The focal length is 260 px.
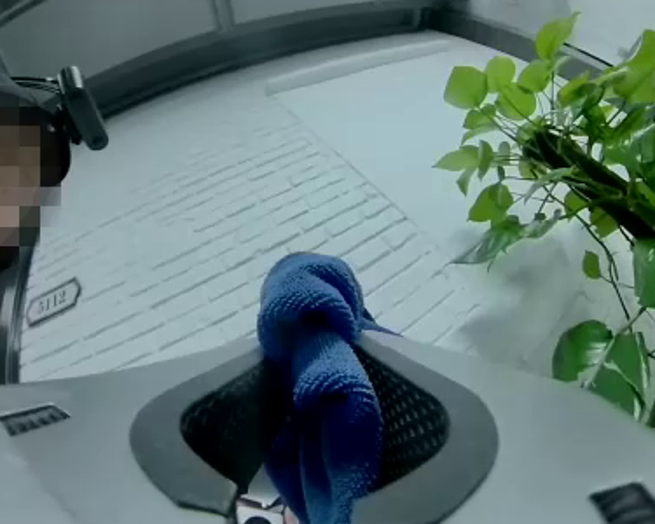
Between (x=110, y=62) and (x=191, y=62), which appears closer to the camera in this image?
(x=110, y=62)

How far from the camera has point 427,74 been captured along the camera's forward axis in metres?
1.428

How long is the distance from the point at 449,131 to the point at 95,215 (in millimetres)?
1644

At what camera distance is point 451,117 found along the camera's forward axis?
112.6 cm

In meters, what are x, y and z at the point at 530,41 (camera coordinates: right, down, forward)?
(1.875, -1.851, 1.488)

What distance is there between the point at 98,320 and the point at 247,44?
2.075 metres

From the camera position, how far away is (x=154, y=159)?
3.525 feet

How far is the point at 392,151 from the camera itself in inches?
39.39

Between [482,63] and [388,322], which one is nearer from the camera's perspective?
[388,322]

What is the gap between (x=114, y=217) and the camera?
2.934 feet

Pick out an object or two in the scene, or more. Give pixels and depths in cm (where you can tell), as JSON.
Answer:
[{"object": "small plate", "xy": [49, 304]}, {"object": "cloth", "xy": [322, 425]}, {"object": "white brick wall", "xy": [250, 189], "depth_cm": 92.9}]

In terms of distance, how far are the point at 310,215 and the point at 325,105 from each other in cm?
76.6

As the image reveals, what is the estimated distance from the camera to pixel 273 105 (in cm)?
126.0

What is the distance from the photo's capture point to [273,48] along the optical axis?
1.678 metres

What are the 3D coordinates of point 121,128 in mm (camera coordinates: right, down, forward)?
(-1352, -799, 1293)

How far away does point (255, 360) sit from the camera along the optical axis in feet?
0.288

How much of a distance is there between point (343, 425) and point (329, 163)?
3.273 feet

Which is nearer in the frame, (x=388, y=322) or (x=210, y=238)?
(x=388, y=322)
